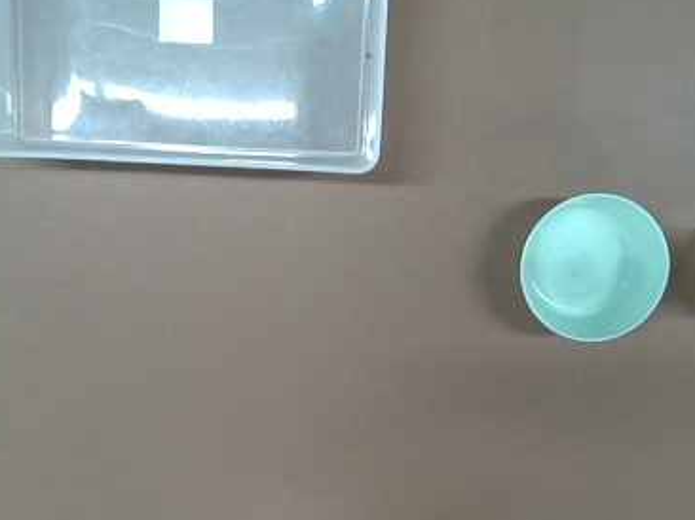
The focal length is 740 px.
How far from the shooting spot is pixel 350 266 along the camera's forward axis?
0.632m

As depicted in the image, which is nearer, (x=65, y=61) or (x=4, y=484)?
(x=65, y=61)

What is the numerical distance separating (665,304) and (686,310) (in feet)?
0.063

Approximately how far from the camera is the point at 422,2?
607mm

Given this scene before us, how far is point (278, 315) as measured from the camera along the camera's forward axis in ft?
2.094

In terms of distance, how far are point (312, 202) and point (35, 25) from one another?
27.1cm

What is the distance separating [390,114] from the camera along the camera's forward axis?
2.024 feet

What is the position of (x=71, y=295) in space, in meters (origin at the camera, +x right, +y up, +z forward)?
(-0.241, -0.031, 0.641)

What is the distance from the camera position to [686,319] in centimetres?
63.1

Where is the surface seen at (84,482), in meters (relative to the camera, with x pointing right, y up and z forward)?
(-0.240, -0.204, 0.660)

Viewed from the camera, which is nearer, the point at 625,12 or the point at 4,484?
the point at 625,12

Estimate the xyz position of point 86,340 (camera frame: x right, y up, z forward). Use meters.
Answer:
(-0.230, -0.072, 0.645)

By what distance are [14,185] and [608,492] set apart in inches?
23.13

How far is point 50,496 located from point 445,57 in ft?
1.714

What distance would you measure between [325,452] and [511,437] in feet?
0.545

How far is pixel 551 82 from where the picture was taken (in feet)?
2.006

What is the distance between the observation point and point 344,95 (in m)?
0.618

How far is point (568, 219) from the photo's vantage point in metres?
0.620

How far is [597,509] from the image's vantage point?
65.1 cm

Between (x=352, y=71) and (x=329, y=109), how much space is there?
1.41 inches
